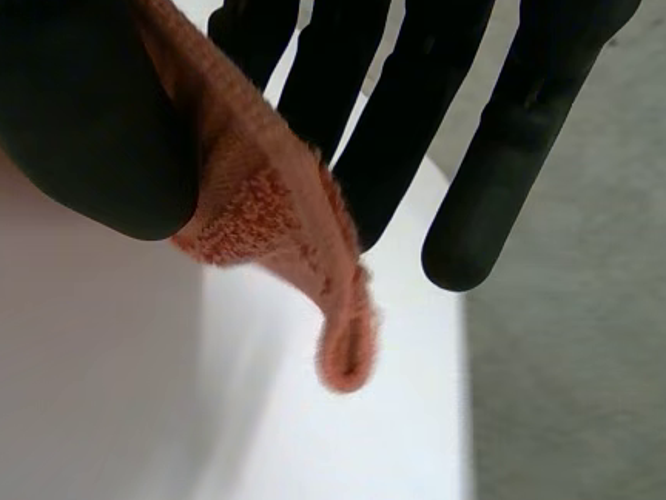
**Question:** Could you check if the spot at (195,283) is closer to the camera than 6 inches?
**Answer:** no

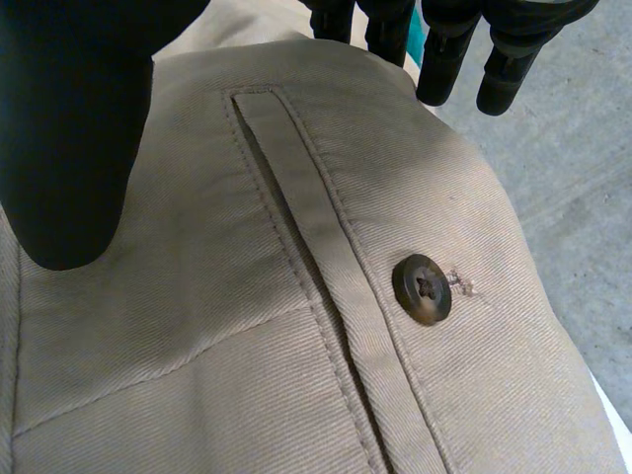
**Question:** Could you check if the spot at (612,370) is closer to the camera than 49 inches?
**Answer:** yes

